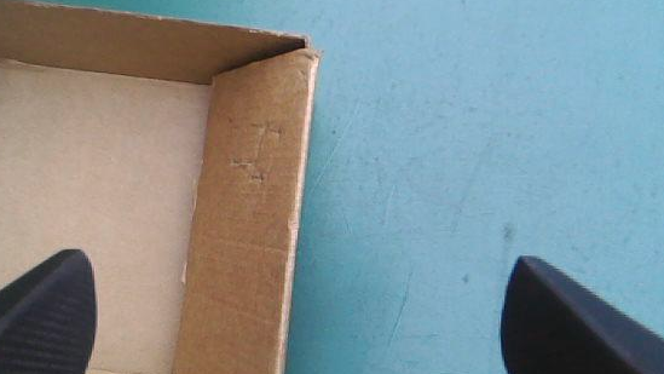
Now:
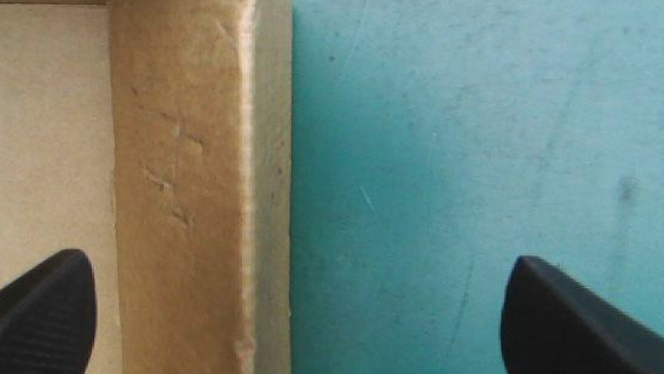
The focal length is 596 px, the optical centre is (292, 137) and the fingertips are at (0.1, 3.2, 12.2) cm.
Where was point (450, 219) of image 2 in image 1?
[399, 241]
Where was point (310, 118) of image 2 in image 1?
[316, 167]
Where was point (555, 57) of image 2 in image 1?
[467, 146]
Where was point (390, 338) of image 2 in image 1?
[354, 320]
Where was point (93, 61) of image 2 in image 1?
[187, 117]
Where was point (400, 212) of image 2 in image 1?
[368, 233]
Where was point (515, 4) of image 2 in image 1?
[445, 112]
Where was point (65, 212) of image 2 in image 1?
[149, 213]
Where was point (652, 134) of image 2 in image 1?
[523, 198]
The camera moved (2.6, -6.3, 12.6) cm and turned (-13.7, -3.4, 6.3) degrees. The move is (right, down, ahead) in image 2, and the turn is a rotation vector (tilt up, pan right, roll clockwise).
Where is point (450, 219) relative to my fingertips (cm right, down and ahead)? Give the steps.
Same point in image 1: (399, 241)
Lens distortion: small
Corrected for the turn = (399, 241) rotated by (13.7, 3.4, -6.3) degrees = (438, 84)
Disparity in y = 84 - 219 = -135 px
Pixels from centre = 84 - 137 = -53 px
Depth = (focal length × move down - pixels from centre × move ahead) / disparity = (596 × (-6.3) - (-53) × 12.6) / (-135) = (-3754.8 - (-667.8)) / (-135) = -3087 / (-135) = 22.9 cm
Right of the camera = (x - centre x) × depth / focal length = (450 - 292) × 22.9 / 596 = 6.1 cm
Down from the camera = (y - centre y) × depth / focal length = (219 - 137) × 22.9 / 596 = 3.2 cm
Offset = (right, down, depth) - fingertips = (6.1, 3.2, 22.9) - (0.1, 3.2, 12.2) = (6.0, 0.0, 10.7) cm
Between the fingers? no
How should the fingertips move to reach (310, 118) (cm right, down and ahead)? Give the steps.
Same point in image 1: (316, 167)
Lens distortion: small
Corrected for the turn = (316, 167) rotated by (13.7, 3.4, -6.3) degrees = (348, 18)
Disparity in y = 18 - 118 = -100 px
Pixels from centre = 18 - 137 = -119 px
Depth = (focal length × move down - pixels from centre × move ahead) / disparity = (596 × (-6.3) - (-119) × 12.6) / (-100) = (-3754.8 - (-1499.4)) / (-100) = -2255.4 / (-100) = 22.6 cm
Right of the camera = (x - centre x) × depth / focal length = (310 - 292) × 22.6 / 596 = 0.7 cm
Down from the camera = (y - centre y) × depth / focal length = (118 - 137) × 22.6 / 596 = -0.7 cm
Offset = (right, down, depth) - fingertips = (0.7, -0.7, 22.6) - (0.1, 3.2, 12.2) = (0.6, -3.9, 10.4) cm
Between the fingers? no
